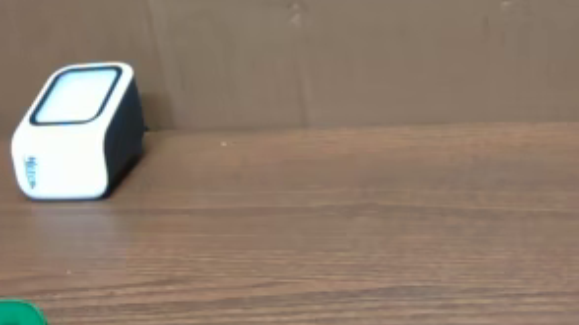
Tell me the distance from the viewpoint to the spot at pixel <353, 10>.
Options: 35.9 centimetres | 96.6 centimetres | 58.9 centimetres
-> 58.9 centimetres
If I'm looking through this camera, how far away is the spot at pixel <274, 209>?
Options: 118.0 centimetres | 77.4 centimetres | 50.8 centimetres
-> 50.8 centimetres
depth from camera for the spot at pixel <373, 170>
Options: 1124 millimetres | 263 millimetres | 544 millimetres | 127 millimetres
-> 544 millimetres
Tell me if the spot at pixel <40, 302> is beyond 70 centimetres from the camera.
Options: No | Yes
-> No
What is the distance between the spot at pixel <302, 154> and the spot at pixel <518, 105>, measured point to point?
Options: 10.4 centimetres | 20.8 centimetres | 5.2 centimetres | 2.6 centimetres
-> 20.8 centimetres
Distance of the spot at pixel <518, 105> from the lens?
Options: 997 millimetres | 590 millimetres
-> 590 millimetres
